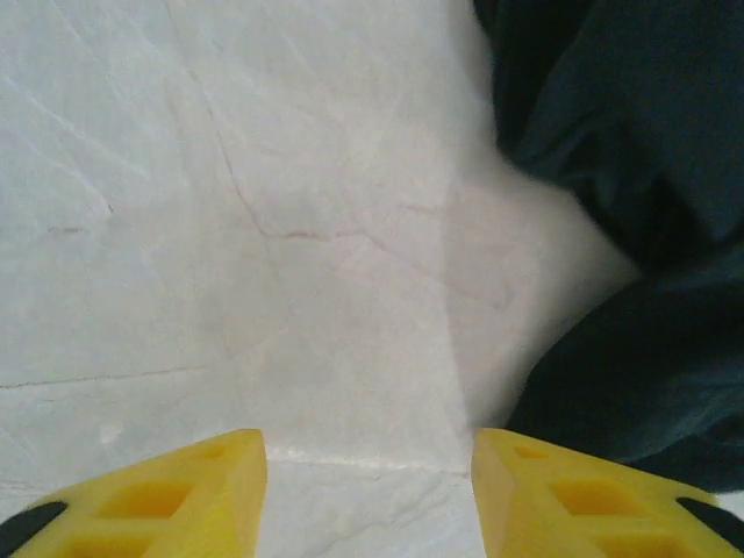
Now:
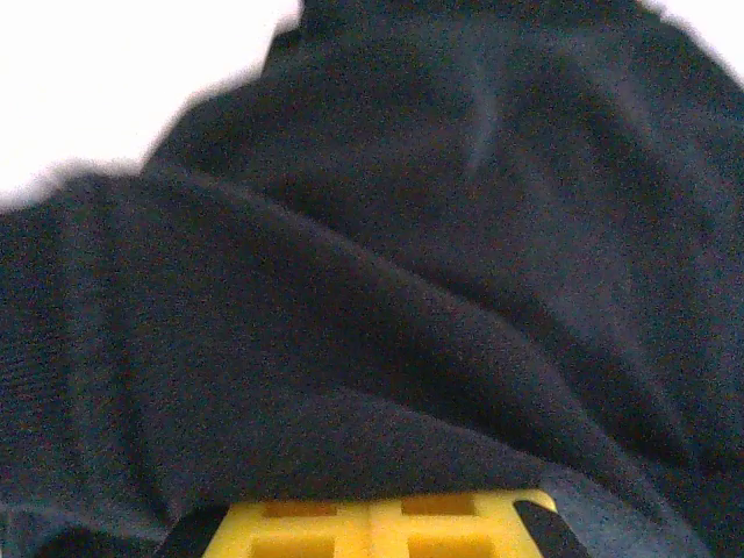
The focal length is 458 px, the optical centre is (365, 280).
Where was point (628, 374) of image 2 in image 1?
out of view
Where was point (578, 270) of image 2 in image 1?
out of view
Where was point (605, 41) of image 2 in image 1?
out of view
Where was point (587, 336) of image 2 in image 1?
out of view
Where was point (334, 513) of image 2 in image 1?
on the gripper
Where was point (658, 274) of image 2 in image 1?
out of view
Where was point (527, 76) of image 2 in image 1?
out of view
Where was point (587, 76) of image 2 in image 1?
out of view
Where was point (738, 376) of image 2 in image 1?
out of view
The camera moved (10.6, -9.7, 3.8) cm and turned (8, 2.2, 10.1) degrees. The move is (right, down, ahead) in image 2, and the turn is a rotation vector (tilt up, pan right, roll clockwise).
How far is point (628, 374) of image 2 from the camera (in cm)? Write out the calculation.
Same point in image 1: out of view, so can't triangulate
Estimated depth ≈ 15.0 cm
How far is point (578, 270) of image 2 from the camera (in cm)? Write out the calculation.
Same point in image 1: out of view, so can't triangulate
Estimated depth ≈ 15.1 cm
